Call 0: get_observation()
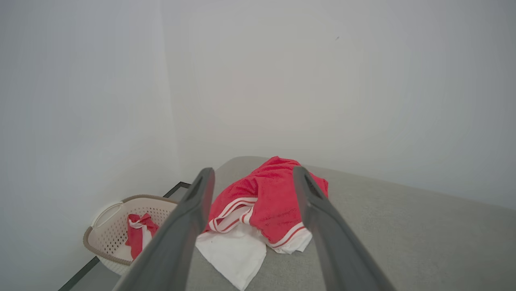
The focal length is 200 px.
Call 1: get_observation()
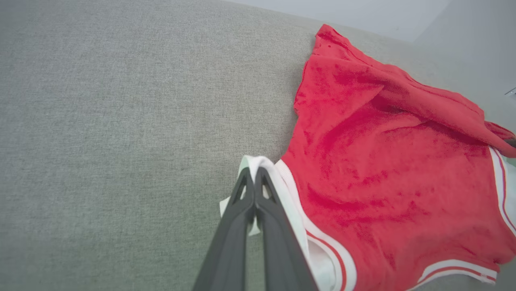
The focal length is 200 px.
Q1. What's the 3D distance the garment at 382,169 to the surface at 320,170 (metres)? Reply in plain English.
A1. They're about 0.080 m apart.

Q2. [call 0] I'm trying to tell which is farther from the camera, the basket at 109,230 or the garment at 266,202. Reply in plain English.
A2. The basket is the farther one.

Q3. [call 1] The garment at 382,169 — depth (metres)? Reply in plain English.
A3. Roughly 0.218 m.

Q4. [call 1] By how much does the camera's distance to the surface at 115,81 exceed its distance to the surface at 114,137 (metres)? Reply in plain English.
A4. 0.030 m farther.

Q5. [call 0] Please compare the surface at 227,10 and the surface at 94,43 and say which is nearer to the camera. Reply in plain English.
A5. The nearer one is the surface at 94,43.

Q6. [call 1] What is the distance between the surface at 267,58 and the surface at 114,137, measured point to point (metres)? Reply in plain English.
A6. My estimate is 0.195 m.

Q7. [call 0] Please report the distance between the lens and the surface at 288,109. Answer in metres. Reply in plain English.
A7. I'd estimate 0.662 m.

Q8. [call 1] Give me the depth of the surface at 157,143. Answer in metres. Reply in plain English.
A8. Somewhere near 0.176 m.

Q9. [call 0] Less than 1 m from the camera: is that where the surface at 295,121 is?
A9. Yep.

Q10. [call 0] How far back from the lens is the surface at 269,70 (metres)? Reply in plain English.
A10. 0.628 m.

